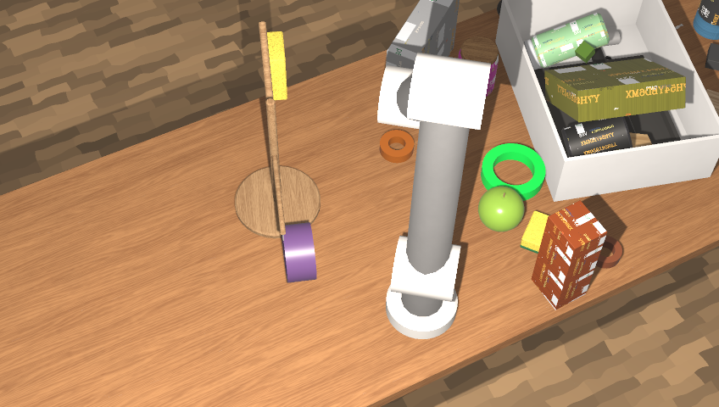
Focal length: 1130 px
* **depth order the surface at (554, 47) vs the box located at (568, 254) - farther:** surface at (554, 47)
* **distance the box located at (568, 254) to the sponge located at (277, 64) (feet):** 2
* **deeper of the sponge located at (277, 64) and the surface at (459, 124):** sponge located at (277, 64)
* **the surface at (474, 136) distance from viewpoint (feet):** 7
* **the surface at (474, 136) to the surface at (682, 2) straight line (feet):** 2
